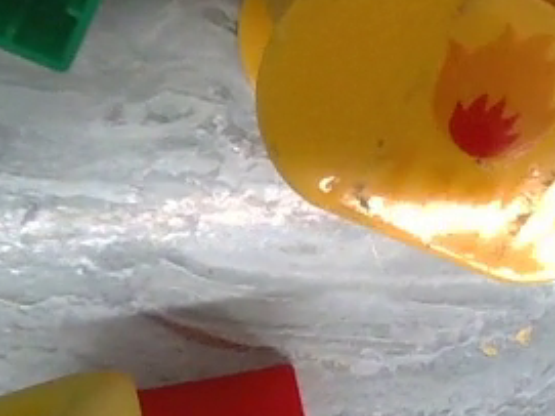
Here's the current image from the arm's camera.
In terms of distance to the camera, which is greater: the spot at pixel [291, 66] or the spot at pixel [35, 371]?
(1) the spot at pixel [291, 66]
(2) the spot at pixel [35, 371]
2
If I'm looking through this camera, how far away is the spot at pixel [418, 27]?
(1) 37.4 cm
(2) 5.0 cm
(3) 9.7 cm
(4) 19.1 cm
3
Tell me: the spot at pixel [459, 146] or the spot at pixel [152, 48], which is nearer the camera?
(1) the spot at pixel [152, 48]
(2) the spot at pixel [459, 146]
2
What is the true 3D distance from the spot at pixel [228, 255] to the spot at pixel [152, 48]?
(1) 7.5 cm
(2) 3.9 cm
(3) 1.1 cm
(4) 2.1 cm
2
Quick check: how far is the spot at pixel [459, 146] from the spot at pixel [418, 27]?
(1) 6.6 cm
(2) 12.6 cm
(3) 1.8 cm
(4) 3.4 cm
3
